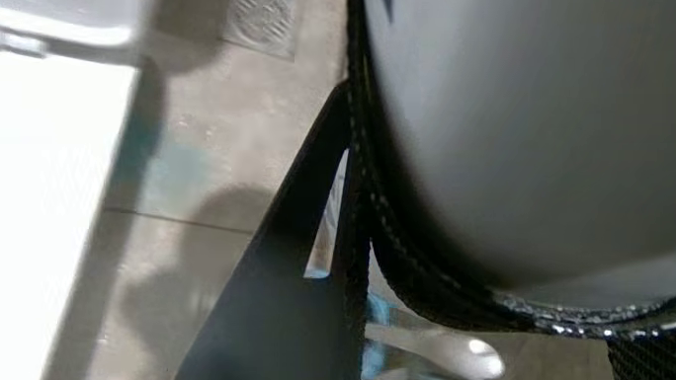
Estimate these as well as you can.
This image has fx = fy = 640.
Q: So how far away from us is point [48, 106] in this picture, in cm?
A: Around 37.5 cm
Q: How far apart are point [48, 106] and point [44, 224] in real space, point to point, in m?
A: Around 0.066 m
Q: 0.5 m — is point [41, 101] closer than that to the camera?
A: Yes
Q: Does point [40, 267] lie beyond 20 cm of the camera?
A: Yes
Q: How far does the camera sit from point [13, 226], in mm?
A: Around 364 mm
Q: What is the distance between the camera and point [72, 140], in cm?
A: Around 37.8 cm
